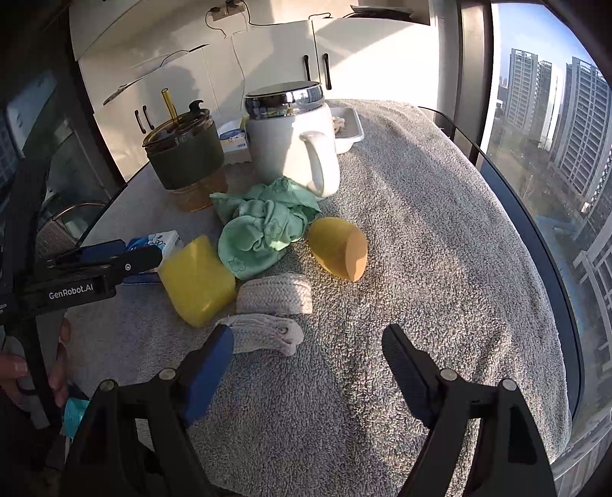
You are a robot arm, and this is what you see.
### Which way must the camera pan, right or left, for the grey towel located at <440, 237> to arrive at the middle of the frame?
Right

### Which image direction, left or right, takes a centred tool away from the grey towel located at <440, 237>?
Left

